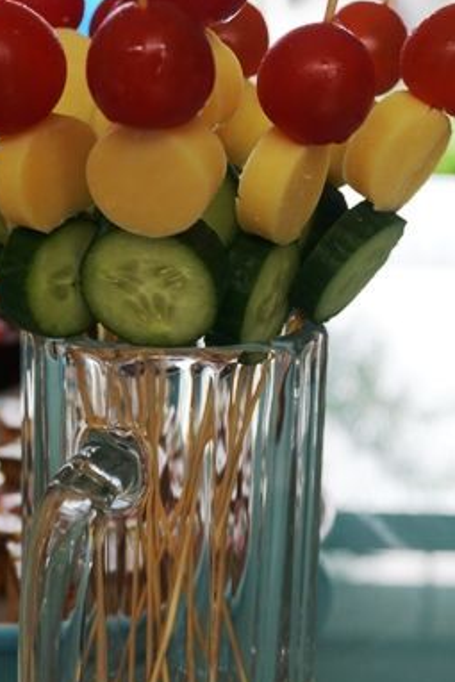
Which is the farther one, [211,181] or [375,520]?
[375,520]

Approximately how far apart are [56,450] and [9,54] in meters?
0.17

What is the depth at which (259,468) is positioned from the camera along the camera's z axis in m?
0.54

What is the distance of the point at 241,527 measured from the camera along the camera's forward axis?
55 centimetres

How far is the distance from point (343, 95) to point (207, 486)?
6.7 inches

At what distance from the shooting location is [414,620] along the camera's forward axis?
76 cm

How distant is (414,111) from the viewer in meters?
0.49

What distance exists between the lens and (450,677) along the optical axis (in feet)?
2.31

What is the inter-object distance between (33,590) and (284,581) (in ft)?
0.39

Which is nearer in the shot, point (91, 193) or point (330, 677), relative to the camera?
point (91, 193)

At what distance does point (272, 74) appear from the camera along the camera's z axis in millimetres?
454

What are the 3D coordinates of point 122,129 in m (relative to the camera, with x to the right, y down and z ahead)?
(-0.04, -0.07, 0.45)

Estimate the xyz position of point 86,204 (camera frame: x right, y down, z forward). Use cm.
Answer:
(-5, -5, 50)

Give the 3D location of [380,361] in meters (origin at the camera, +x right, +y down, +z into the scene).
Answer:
(0.15, 0.02, 1.29)

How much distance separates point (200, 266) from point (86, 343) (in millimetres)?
61

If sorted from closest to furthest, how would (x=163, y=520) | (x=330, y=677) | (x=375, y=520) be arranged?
(x=163, y=520)
(x=330, y=677)
(x=375, y=520)

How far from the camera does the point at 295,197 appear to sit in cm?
48

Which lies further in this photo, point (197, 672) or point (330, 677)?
point (330, 677)

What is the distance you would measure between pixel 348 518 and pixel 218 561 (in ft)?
1.22

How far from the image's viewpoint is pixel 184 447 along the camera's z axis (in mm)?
524

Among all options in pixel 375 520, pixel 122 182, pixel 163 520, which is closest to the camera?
pixel 122 182

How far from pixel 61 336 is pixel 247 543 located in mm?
118

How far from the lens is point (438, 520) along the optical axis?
0.91 meters
